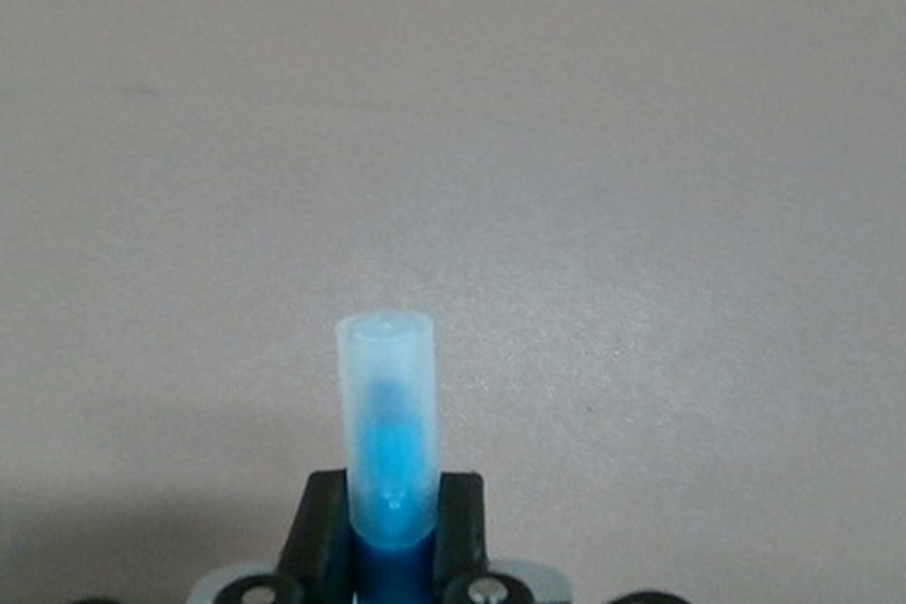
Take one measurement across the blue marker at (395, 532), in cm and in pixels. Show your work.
Physical size: about 1.3 cm
Opposite edges: (353, 535), (435, 530)
Size in pixels = sqrt((435 - 353)^2 + (535 - 530)^2) = 82 px
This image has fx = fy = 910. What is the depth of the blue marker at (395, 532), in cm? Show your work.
Distance = focal length * physical size / size in pixels = 910 * 1.3 / 82 = 14.4 cm
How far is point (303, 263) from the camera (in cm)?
27.3
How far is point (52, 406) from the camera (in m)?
0.253
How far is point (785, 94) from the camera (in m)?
0.310
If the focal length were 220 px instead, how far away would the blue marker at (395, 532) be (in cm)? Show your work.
Distance = focal length * physical size / size in pixels = 220 * 1.3 / 82 = 3.5 cm
